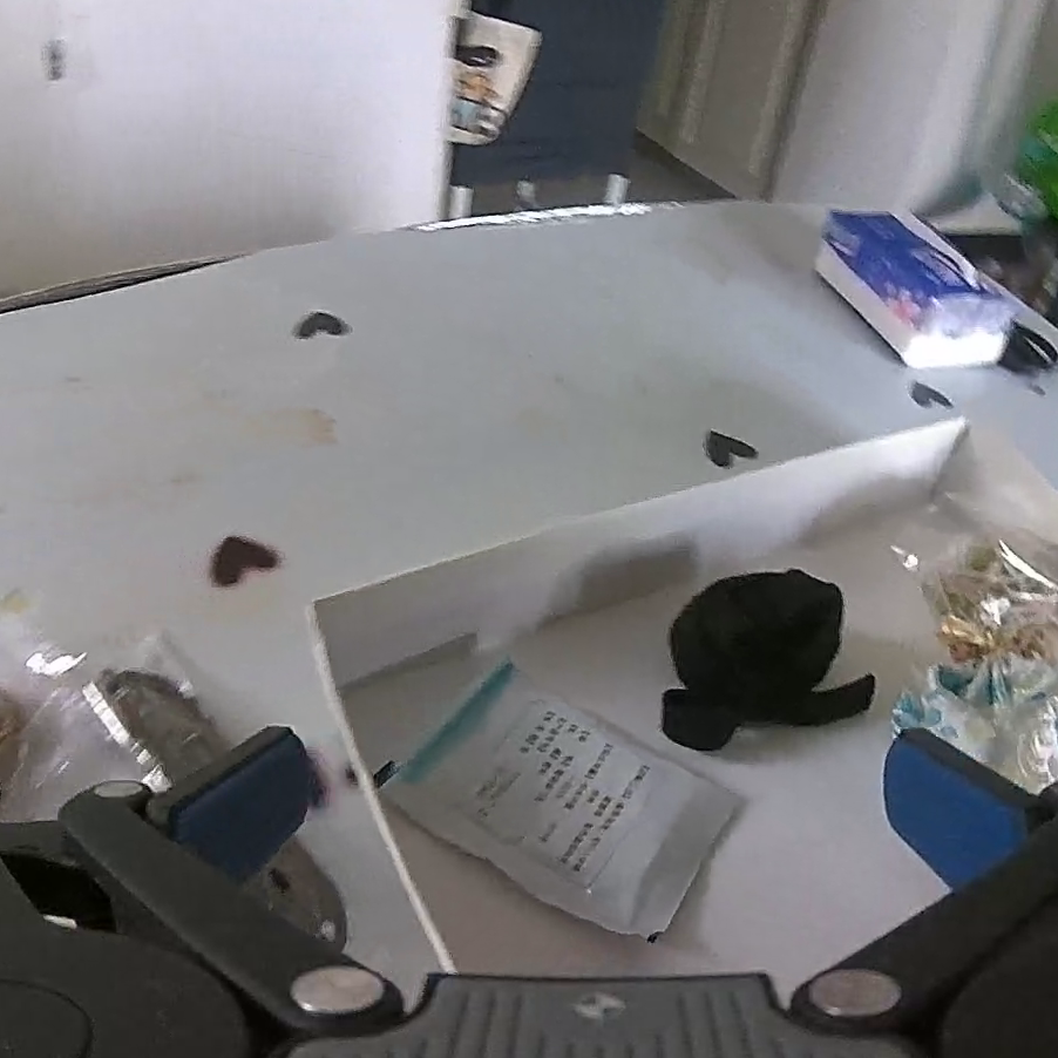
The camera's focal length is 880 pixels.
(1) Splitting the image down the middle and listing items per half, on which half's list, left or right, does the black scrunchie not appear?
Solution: left
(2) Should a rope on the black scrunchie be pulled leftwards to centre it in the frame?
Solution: yes
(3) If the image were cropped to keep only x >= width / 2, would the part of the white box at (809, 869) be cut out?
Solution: no
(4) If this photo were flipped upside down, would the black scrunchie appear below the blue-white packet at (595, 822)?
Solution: yes
